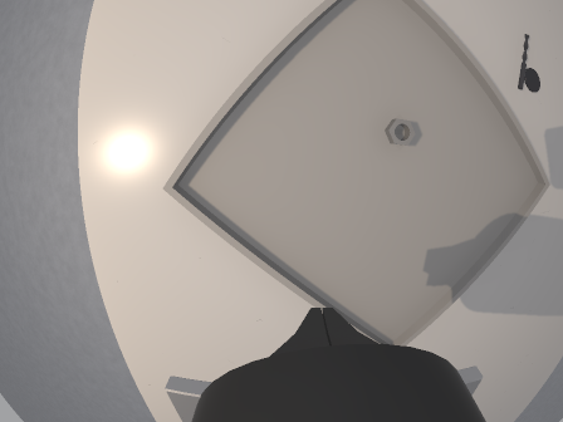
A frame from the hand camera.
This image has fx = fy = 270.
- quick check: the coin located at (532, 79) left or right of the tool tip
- right
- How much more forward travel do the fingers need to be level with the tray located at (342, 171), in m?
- approx. 0.082 m
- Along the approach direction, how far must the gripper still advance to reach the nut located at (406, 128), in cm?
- approx. 7.8 cm
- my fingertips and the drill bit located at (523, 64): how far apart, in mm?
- approx. 247 mm
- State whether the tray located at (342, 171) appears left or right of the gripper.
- right
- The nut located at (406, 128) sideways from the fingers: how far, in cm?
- right by 6.0 cm
